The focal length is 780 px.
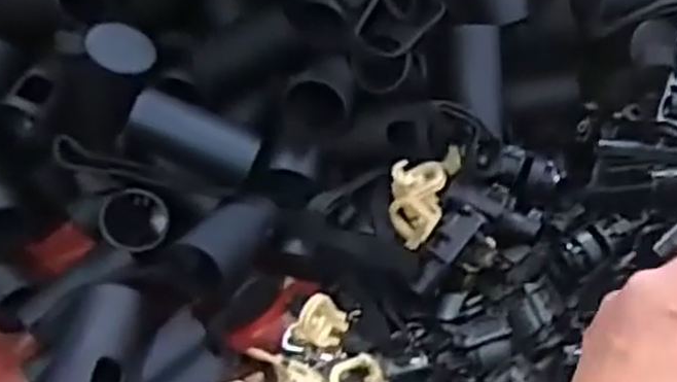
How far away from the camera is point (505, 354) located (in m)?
0.365

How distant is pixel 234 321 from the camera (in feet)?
1.381

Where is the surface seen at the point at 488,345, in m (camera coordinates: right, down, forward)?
(0.072, 0.075, 0.369)

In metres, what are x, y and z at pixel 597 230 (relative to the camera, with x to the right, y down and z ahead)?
(0.125, 0.018, 0.362)

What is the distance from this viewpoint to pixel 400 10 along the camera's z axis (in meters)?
0.413

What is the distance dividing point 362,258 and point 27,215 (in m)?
0.179

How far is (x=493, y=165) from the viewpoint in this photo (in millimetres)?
407

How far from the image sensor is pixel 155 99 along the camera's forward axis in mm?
413

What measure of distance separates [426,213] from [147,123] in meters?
0.141

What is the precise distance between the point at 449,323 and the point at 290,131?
0.420 feet

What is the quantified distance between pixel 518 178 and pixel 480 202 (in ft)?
0.077

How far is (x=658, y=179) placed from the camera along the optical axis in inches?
14.01

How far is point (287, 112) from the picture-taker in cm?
41.5

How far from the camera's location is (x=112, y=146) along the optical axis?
1.456ft

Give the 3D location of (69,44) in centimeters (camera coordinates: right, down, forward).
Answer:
(-11.9, -6.6, 40.6)

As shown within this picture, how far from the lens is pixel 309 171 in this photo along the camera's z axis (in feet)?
1.401
